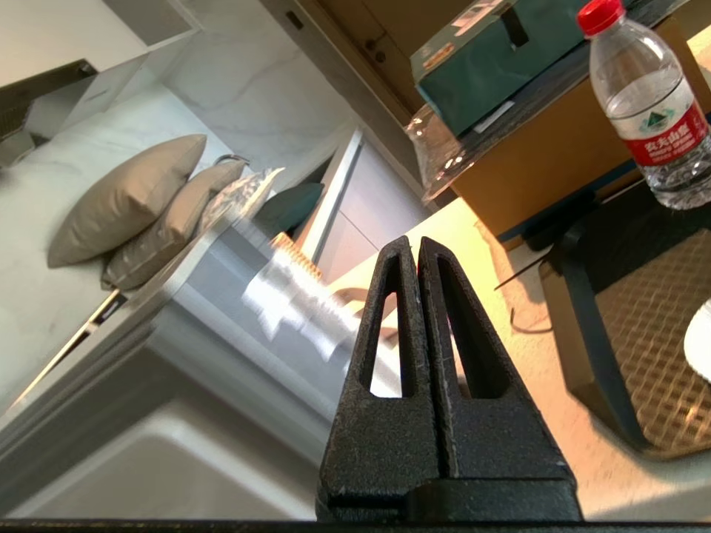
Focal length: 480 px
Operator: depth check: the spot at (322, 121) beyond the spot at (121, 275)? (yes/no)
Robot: Yes.
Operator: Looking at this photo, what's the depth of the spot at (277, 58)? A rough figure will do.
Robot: Its depth is about 2.0 m.
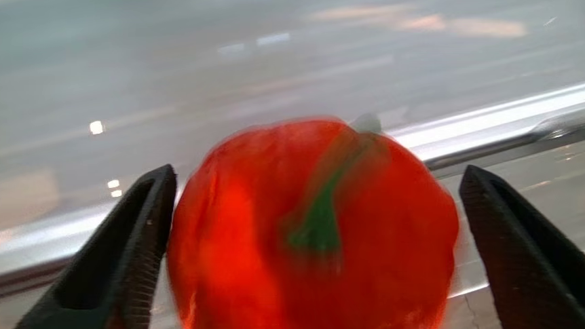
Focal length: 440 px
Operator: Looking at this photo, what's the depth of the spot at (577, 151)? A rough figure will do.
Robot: Its depth is about 0.2 m.
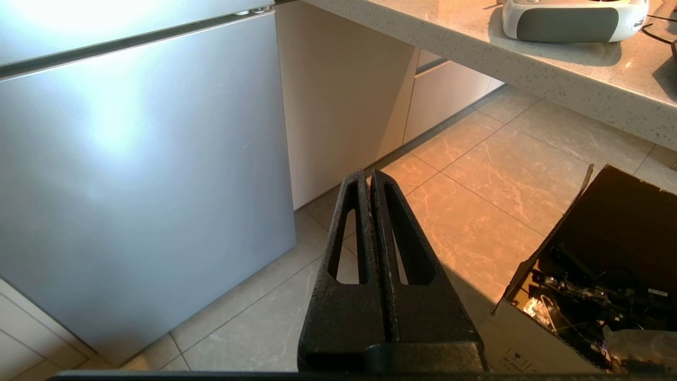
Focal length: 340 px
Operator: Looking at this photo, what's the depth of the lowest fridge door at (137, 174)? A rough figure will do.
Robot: Its depth is about 0.6 m.
